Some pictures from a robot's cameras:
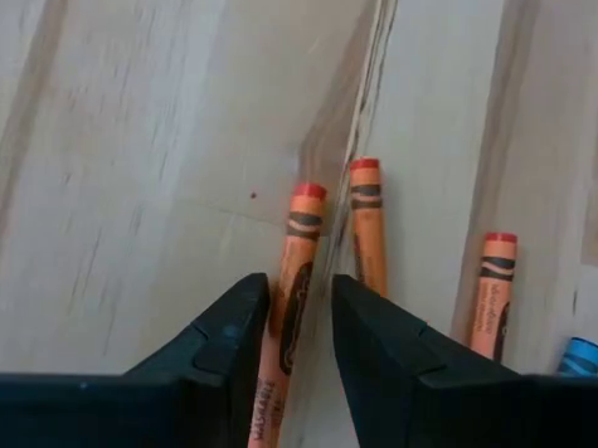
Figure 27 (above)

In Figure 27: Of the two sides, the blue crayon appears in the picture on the right.
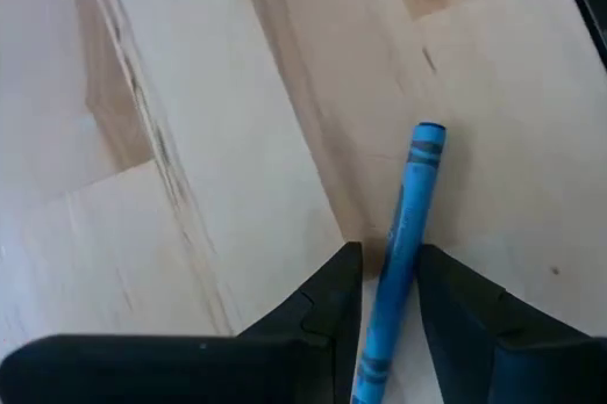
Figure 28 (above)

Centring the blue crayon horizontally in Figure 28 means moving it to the left.
